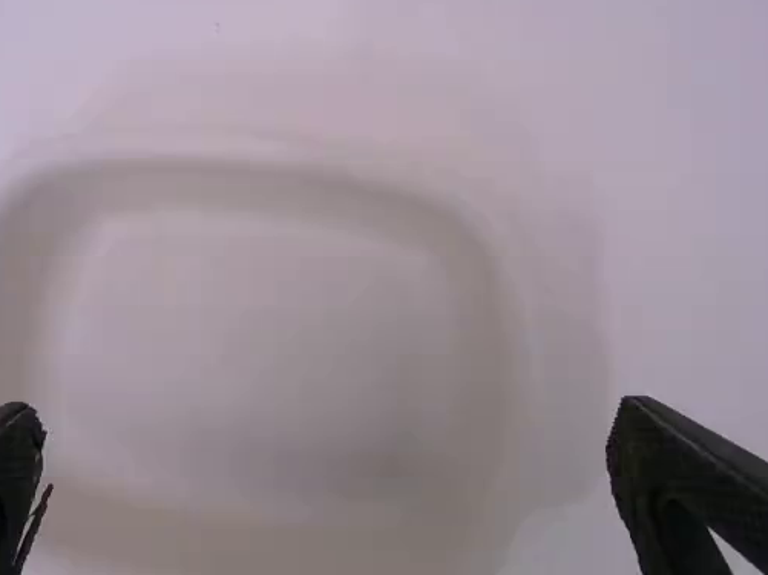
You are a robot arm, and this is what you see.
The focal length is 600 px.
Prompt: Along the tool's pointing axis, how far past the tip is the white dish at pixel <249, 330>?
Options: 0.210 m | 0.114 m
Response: 0.114 m

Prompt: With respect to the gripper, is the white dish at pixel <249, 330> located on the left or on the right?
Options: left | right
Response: left

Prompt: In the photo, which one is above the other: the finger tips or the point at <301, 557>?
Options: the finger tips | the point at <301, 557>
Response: the finger tips

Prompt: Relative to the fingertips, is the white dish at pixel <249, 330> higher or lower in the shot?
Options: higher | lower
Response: higher

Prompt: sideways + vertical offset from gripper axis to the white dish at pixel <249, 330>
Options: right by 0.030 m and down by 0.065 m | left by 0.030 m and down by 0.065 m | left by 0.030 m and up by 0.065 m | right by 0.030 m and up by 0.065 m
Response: left by 0.030 m and down by 0.065 m

